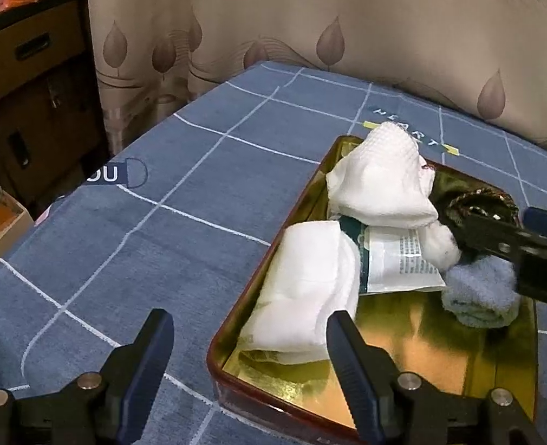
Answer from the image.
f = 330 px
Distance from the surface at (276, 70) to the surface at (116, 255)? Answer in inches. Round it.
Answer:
Approx. 17 in
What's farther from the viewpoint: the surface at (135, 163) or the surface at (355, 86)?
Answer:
The surface at (355, 86)
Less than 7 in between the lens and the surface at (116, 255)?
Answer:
No
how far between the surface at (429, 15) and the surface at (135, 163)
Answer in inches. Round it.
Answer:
Approx. 18 in
